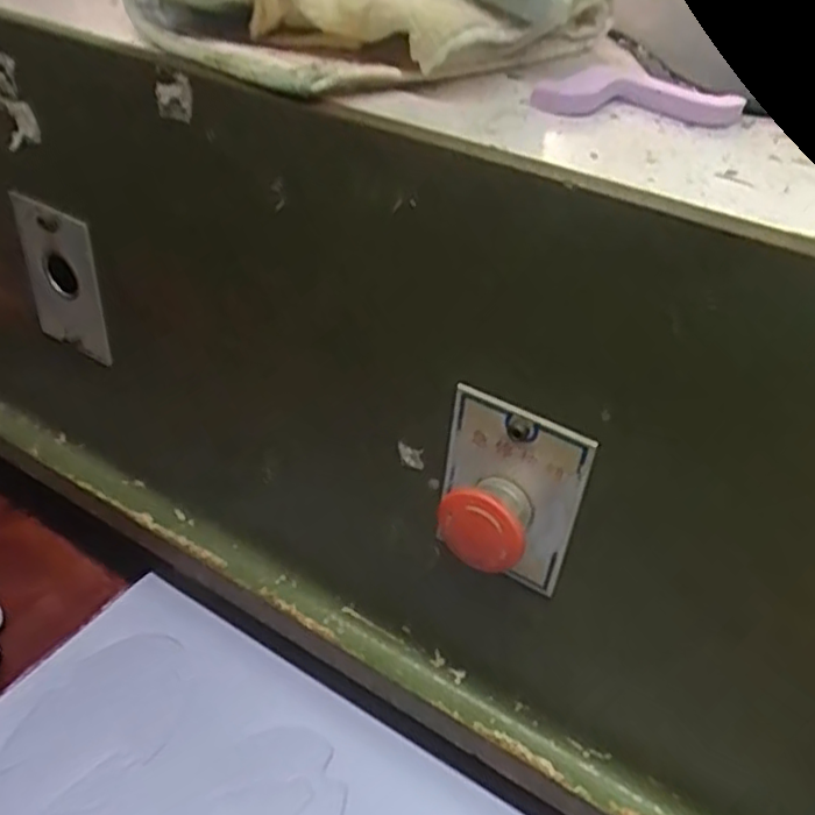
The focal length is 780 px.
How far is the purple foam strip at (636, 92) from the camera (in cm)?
31.4
